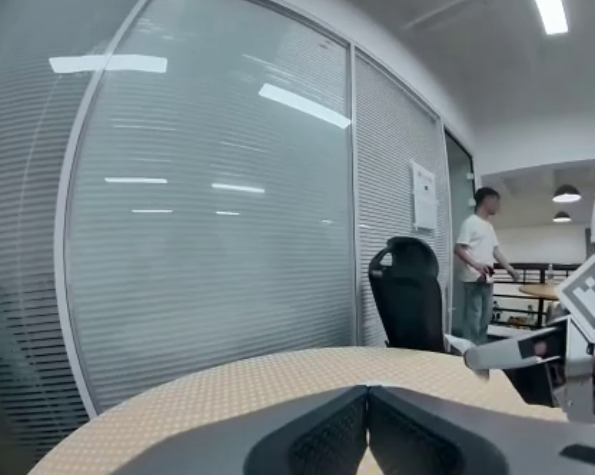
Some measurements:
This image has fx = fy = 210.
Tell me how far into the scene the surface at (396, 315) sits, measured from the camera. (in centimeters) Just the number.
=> 72.8
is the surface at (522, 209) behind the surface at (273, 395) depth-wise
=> Yes.
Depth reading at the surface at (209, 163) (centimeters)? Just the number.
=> 75.5
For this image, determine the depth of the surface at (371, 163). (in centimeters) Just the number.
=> 113.0
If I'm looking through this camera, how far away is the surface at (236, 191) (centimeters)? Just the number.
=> 78.9
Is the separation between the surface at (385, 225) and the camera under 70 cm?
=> No.
